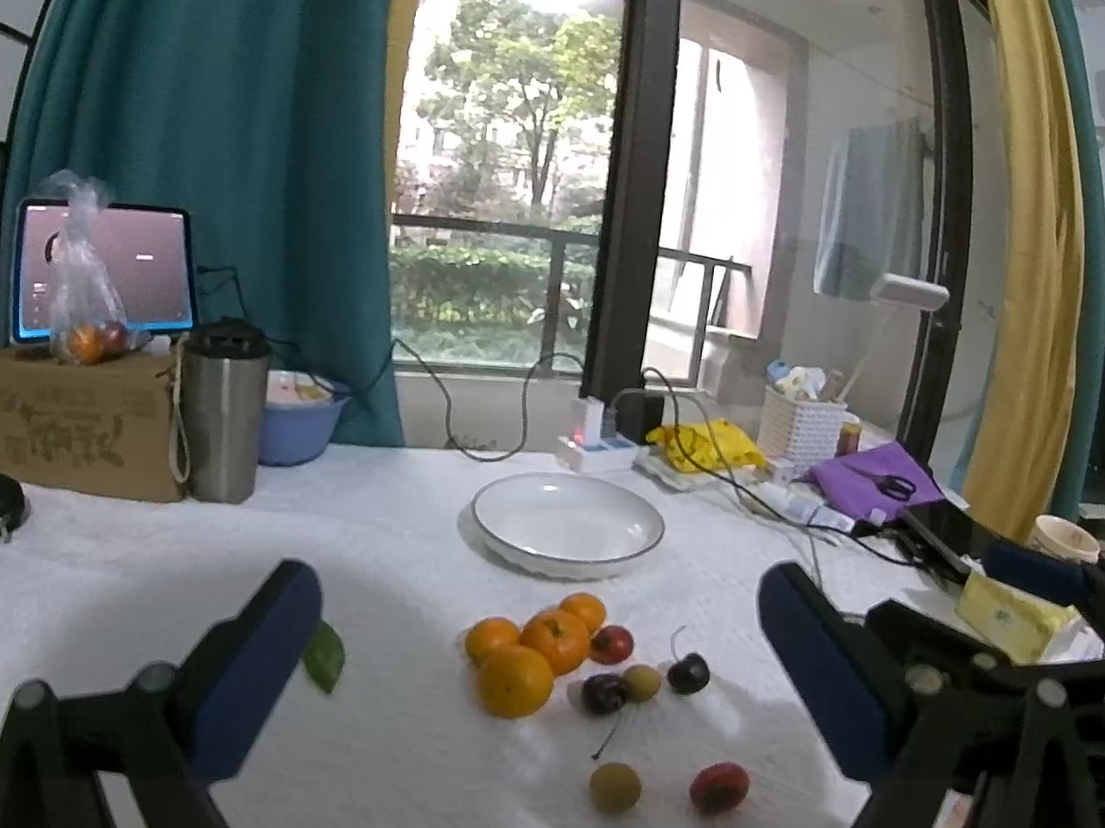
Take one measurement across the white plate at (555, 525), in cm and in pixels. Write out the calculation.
True span ≈ 17.1 cm
Opposite edges: (479, 526), (663, 526)
Span in the image = 663 − 479 = 184 px
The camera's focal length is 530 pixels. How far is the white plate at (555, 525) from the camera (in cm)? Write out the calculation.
Distance from the camera = focal length × true span ÷ span in the image = 530 × 17.1 ÷ 184 = 49.3 cm
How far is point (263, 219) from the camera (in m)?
0.569
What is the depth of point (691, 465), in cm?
61.7
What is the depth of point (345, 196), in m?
0.509
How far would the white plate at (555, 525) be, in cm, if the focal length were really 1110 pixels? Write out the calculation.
Distance from the camera = focal length × true span ÷ span in the image = 1110 × 17.1 ÷ 184 = 103.2 cm
